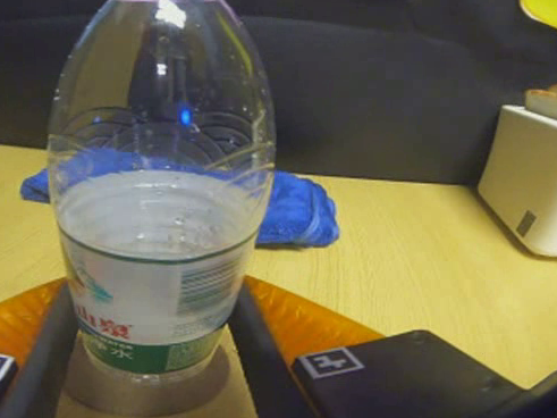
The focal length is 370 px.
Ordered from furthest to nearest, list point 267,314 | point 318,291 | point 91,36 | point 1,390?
1. point 318,291
2. point 267,314
3. point 91,36
4. point 1,390

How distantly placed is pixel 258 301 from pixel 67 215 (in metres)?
0.077

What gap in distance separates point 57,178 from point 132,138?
0.028m

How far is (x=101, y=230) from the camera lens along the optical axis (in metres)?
0.086

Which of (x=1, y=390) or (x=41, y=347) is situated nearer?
(x=1, y=390)

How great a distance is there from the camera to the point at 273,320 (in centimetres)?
11.9

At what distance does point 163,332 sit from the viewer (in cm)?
10.8

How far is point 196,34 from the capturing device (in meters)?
0.080

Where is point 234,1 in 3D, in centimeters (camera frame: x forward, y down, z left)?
(42.4, -30.5, 3.6)

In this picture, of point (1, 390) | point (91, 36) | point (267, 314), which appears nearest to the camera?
point (1, 390)

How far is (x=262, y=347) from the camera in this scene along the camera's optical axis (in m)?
0.105

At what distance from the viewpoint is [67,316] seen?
0.108m

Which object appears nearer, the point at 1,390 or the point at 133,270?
the point at 1,390

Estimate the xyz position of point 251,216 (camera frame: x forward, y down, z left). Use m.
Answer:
(0.105, 0.002, 0.007)

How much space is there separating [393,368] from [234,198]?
0.219ft

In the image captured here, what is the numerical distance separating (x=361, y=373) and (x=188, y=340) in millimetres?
61

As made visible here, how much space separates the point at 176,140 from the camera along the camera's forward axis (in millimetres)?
82

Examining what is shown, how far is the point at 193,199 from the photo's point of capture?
0.089 m

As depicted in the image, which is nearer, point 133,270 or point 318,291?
point 133,270

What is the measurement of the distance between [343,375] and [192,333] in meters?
0.055

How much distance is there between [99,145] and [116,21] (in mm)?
37

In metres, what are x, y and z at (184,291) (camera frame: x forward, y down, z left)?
(0.101, 0.026, 0.025)

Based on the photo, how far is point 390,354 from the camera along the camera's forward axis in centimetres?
9.2
